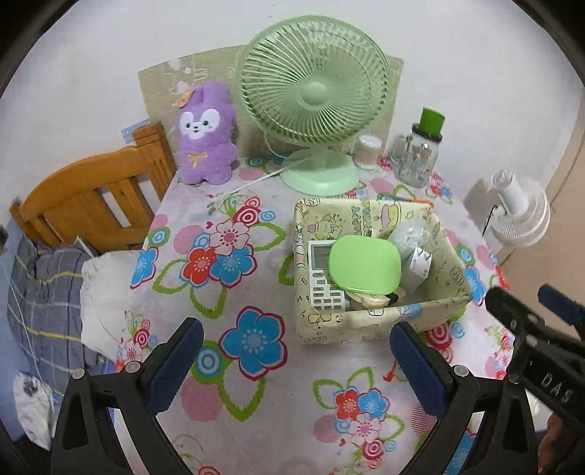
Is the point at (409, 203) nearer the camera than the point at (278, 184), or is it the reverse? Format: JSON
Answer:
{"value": "point at (409, 203)"}
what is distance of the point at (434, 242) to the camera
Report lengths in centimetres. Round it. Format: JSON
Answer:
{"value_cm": 26}
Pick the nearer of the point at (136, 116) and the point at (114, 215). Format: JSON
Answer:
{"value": "point at (136, 116)"}
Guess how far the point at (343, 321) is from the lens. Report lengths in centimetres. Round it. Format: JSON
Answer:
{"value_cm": 18}
